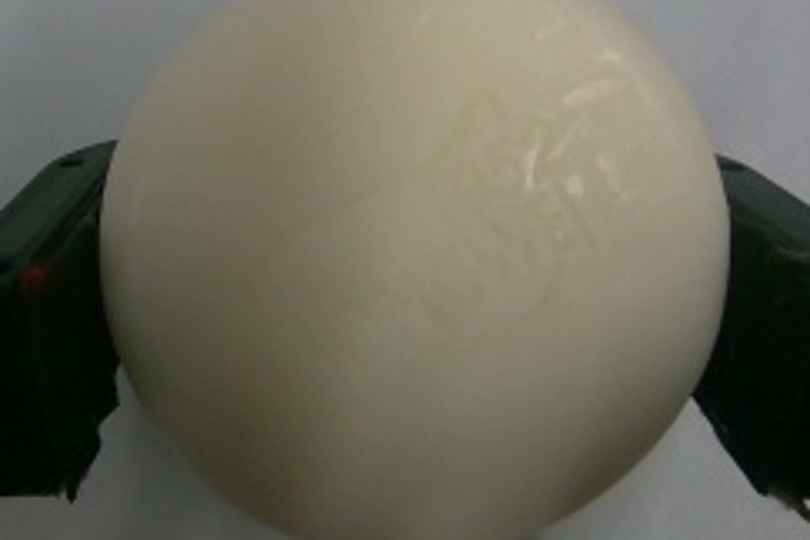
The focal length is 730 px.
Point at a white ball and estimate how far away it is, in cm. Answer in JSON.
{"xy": [415, 208], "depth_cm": 6.5}
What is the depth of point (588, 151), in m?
0.066
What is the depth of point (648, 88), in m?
0.069
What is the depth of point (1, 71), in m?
0.109
